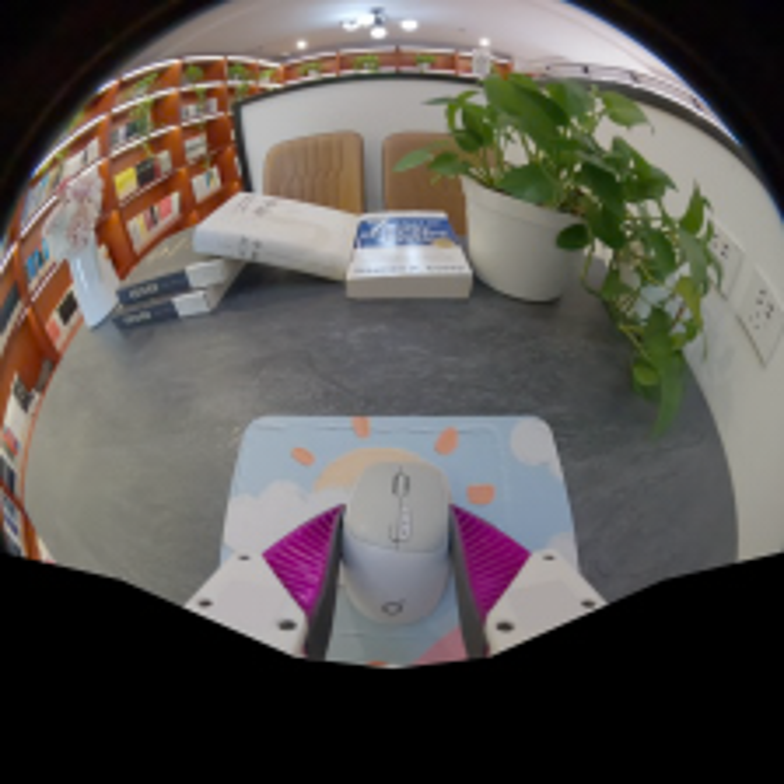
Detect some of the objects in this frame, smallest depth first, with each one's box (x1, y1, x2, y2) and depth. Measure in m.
- blue mouse pad: [220, 416, 578, 665]; 0.210 m
- white flower vase: [462, 178, 578, 301]; 0.281 m
- black and white book: [116, 228, 238, 308]; 0.314 m
- thick white book: [192, 192, 360, 280]; 0.328 m
- black and white book: [112, 259, 245, 329]; 0.328 m
- thick white book: [346, 210, 472, 298]; 0.344 m
- brown chair: [382, 133, 466, 234]; 0.759 m
- brown chair: [262, 133, 364, 214]; 0.923 m

